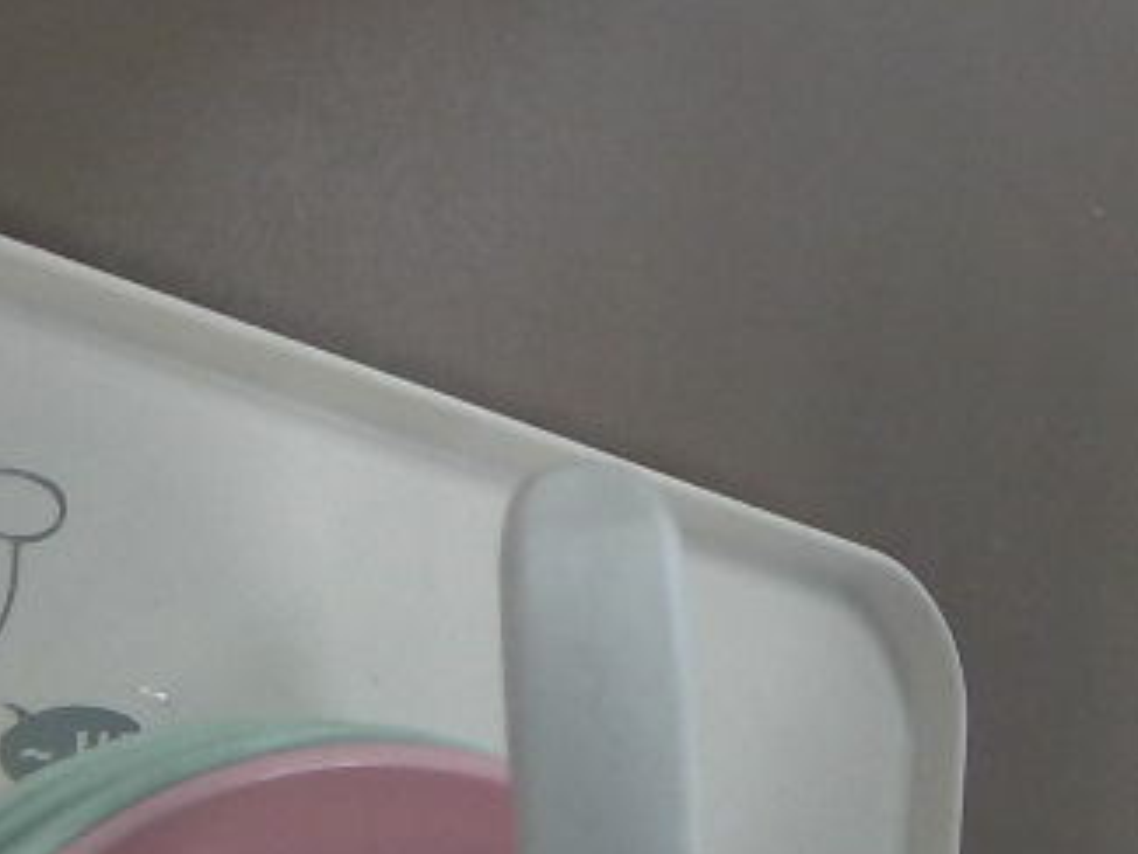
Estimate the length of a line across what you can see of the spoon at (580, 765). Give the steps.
True size: about 1.5 cm
Endpoints: (511, 769), (693, 759)
Apparent size = sqrt((693 - 511)^2 + (769 - 759)^2) = 182 px
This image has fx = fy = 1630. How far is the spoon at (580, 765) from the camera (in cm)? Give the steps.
Distance from the camera = focal length * true size / apparent size = 1630 * 1.5 / 182 = 13.4 cm
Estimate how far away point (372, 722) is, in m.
0.312
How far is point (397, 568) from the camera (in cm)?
32.2
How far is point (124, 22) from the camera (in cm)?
31.9
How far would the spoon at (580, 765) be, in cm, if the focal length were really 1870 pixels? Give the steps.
Distance from the camera = focal length * true size / apparent size = 1870 * 1.5 / 182 = 15.4 cm
